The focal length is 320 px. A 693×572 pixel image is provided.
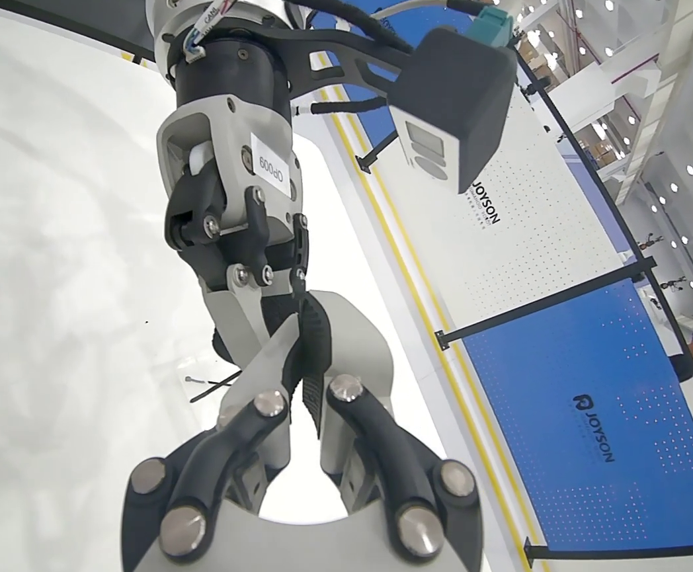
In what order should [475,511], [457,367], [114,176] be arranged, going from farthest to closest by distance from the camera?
[457,367] → [114,176] → [475,511]

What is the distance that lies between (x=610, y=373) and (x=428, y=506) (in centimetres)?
190.7

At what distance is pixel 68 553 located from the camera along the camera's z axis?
7.11 inches

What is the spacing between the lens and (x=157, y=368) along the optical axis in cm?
27.2

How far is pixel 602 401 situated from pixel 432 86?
1.980 m

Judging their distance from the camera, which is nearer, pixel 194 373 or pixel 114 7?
pixel 194 373

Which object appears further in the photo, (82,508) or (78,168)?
(78,168)

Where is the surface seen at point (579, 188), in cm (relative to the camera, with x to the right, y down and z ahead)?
(96.7, -40.4, 139.7)

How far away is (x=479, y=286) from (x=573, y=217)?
48.6 cm

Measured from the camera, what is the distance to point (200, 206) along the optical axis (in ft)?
0.396

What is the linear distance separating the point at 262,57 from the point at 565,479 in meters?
2.342

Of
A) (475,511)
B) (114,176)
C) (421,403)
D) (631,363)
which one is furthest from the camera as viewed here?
(631,363)

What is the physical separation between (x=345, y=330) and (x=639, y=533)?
2589 millimetres

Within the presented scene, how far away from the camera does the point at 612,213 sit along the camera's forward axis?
1.388m

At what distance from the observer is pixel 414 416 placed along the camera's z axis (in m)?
0.538

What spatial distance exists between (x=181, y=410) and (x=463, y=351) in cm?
175.8

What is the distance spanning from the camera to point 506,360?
1710 millimetres

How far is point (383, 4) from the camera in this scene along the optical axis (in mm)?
1564

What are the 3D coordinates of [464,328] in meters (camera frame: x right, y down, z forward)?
(0.605, 0.225, 1.739)

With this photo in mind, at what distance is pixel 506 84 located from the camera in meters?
0.104

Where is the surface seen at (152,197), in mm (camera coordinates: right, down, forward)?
(-207, -94, 325)

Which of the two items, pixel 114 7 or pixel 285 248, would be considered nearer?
pixel 285 248

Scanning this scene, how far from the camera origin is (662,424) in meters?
1.500
